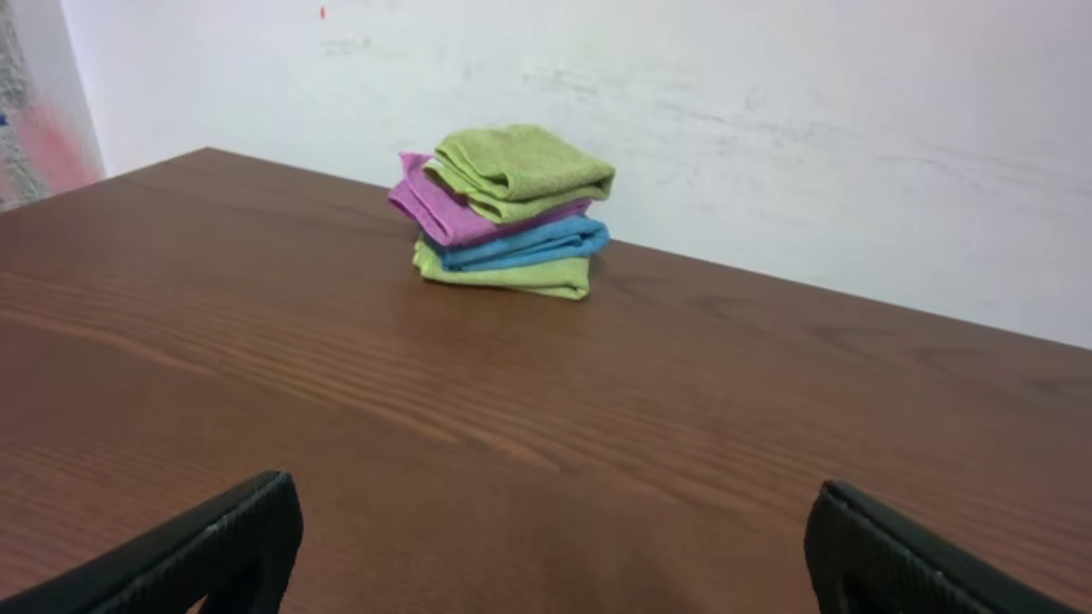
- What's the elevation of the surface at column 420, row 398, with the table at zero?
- about 0.0cm
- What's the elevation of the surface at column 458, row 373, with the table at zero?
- about 0.0cm
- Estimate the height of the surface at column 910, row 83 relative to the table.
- about 21.1cm
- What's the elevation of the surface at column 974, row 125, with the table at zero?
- about 18.6cm
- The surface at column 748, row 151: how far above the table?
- about 11.9cm
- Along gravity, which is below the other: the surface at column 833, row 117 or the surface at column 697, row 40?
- the surface at column 833, row 117
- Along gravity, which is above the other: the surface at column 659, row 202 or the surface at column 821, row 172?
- the surface at column 821, row 172
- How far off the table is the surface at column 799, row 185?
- about 9.6cm
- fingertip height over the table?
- about 16.9cm
